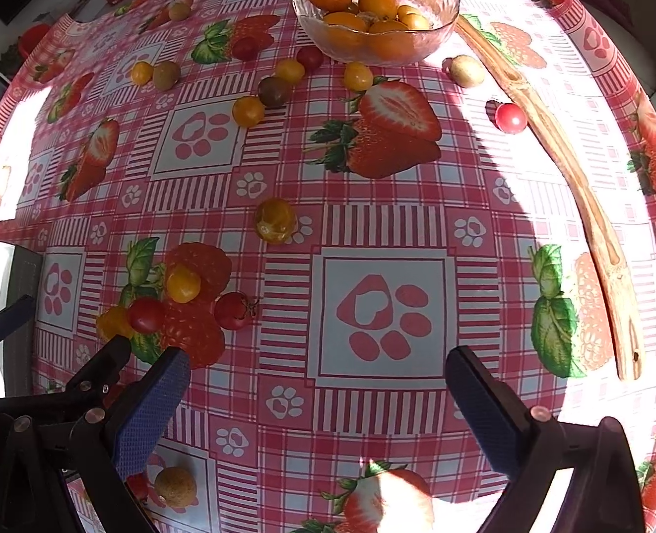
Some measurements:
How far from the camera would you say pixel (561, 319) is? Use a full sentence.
Relative to the camera, pixel (561, 319) sits at a depth of 0.137 m.

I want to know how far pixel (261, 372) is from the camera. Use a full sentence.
Pixel (261, 372) appears at a camera distance of 0.149 m.

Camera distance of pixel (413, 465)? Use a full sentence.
From the viewpoint of this photo, pixel (413, 465) is 0.130 m away.

